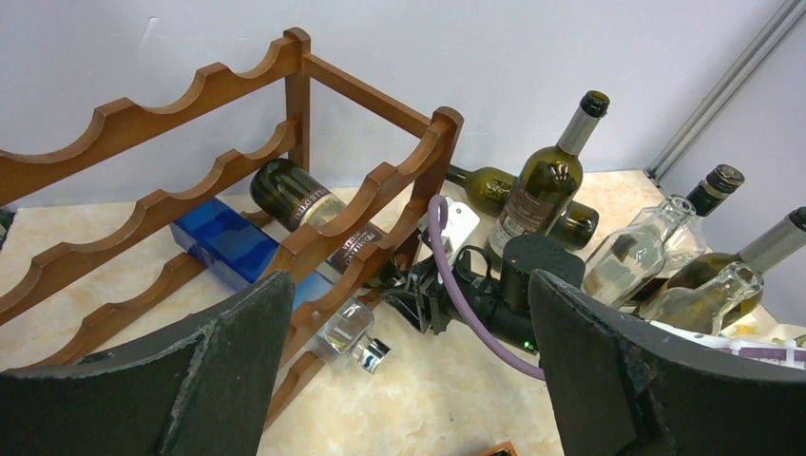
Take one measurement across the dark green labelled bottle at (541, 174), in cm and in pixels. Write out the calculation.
True size: about 7.2 cm
Edge pixels: (524, 163), (573, 194)
Size in pixels = sqrt((573 - 524)^2 + (194 - 163)^2) = 58 px
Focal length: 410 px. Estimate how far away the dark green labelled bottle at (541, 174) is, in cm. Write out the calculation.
Depth = focal length * true size / size in pixels = 410 * 7.2 / 58 = 50.9 cm
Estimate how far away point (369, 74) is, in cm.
57.1
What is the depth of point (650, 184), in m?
0.874
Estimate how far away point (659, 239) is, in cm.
43.2
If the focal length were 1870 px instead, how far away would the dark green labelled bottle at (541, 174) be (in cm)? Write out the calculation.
Depth = focal length * true size / size in pixels = 1870 * 7.2 / 58 = 232.1 cm
